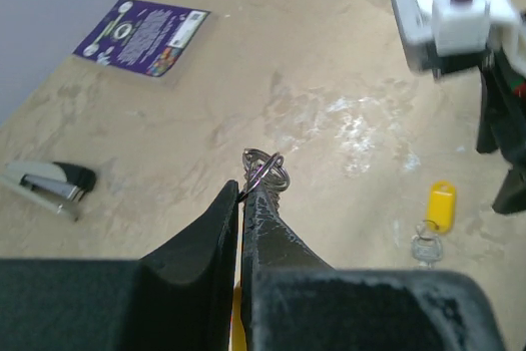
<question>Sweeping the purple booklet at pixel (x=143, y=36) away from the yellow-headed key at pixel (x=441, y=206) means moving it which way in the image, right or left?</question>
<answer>Left</answer>
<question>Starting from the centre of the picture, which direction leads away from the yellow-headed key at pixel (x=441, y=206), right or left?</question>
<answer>Left</answer>
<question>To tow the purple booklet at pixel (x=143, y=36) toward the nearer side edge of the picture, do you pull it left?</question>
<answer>Yes</answer>
